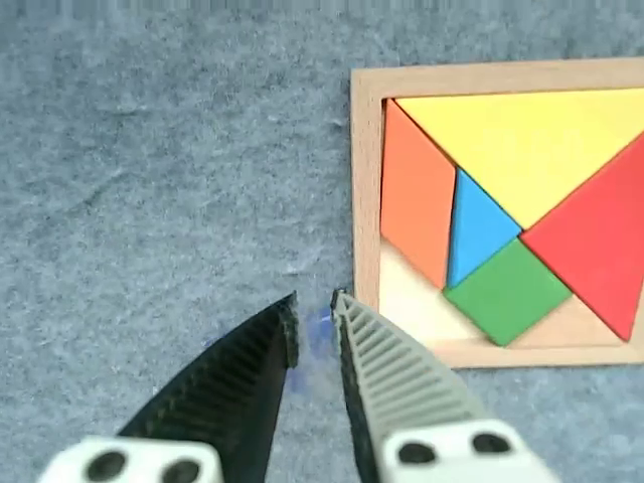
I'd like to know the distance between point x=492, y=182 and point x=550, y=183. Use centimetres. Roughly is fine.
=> 2 centimeters
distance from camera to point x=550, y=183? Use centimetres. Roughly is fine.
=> 16 centimeters
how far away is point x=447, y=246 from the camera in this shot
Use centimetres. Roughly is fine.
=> 17 centimeters
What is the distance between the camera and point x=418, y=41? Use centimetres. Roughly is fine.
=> 15 centimeters
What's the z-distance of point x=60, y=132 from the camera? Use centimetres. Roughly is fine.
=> 17 centimeters
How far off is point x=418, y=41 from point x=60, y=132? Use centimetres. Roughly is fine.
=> 13 centimeters
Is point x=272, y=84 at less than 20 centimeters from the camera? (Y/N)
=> Y
